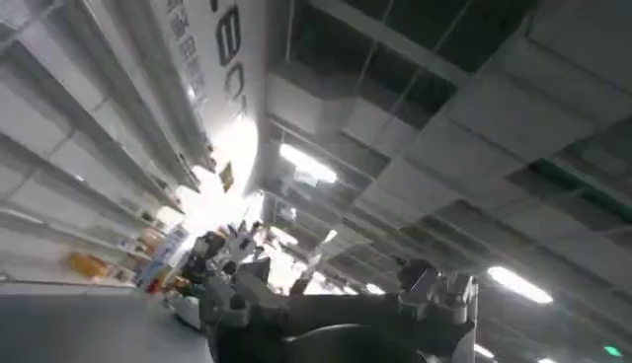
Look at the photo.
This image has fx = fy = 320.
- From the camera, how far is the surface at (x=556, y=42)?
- Roughly 2.29 m.
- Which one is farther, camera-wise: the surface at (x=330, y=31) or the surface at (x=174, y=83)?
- The surface at (x=330, y=31).
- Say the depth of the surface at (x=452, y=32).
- Roughly 3.24 m.
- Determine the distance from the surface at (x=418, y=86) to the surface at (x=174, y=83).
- Roughly 3.15 m.
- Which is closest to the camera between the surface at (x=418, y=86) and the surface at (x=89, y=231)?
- The surface at (x=89, y=231).
